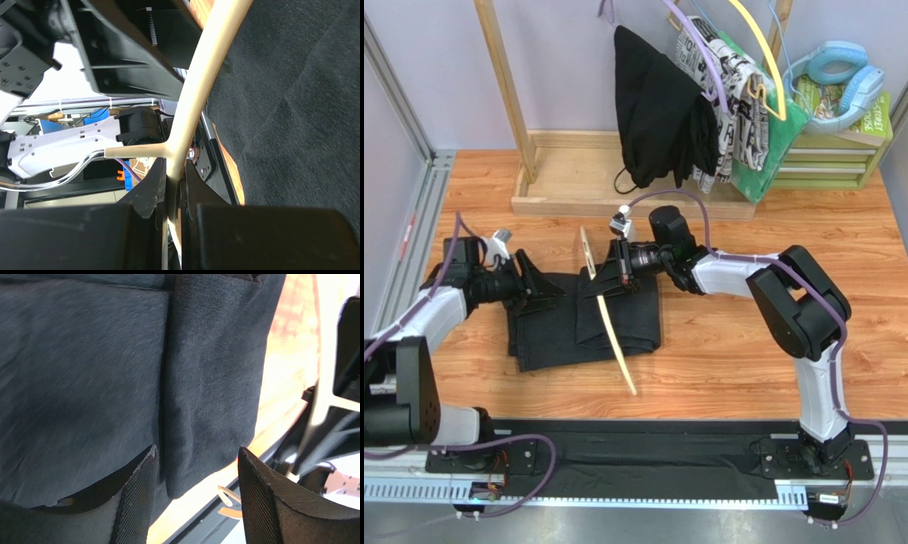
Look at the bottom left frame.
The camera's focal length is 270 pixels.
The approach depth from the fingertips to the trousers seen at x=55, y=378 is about 0.009 m.
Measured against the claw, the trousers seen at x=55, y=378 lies left.
